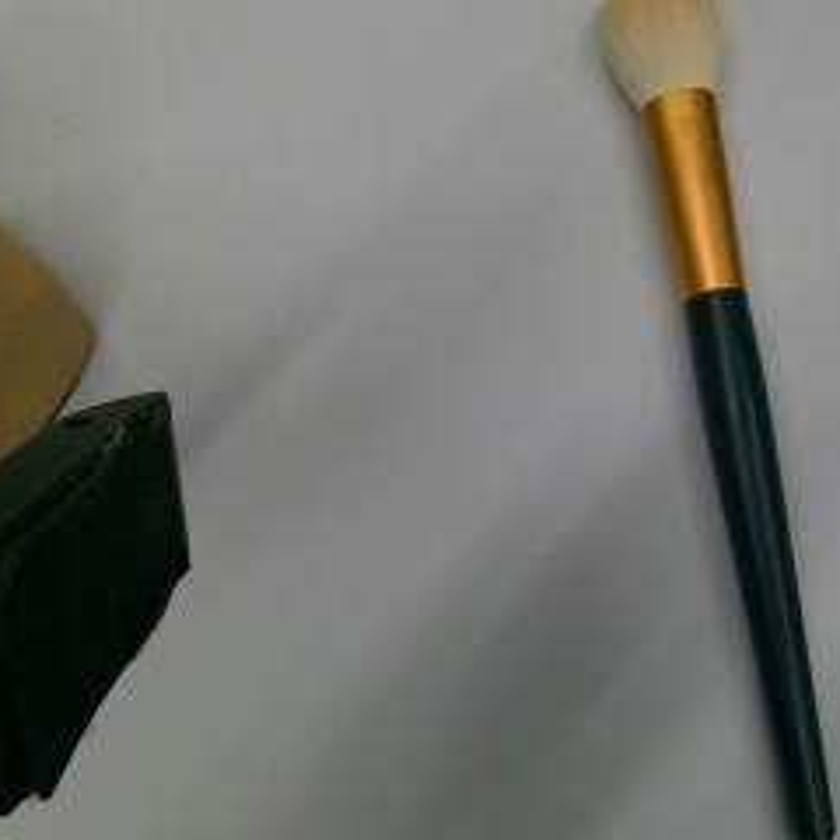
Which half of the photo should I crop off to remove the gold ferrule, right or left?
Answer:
Right
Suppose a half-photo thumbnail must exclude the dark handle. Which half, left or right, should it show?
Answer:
Left
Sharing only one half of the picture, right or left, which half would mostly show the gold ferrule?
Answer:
Right
